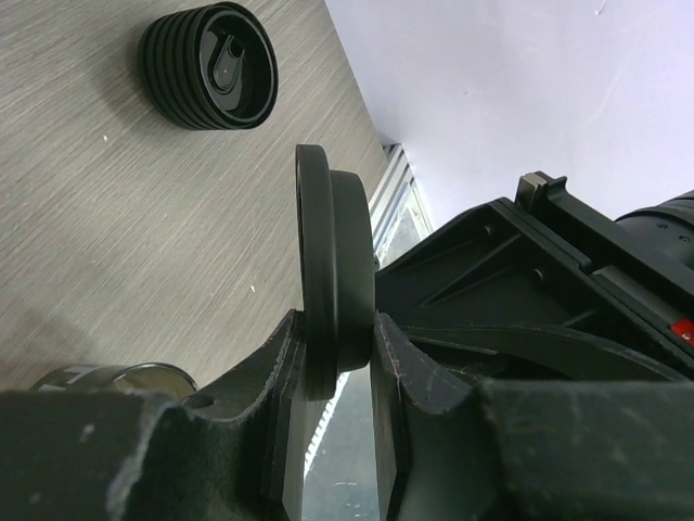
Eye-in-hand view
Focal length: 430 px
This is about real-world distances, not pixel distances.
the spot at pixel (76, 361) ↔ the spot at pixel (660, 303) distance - 34.0 centimetres
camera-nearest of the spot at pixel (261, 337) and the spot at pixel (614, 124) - The spot at pixel (261, 337)
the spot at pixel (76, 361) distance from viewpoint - 29.8 centimetres
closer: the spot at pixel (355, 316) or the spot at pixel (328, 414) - The spot at pixel (355, 316)
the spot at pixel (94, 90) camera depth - 30.7 centimetres
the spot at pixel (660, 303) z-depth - 13.8 centimetres
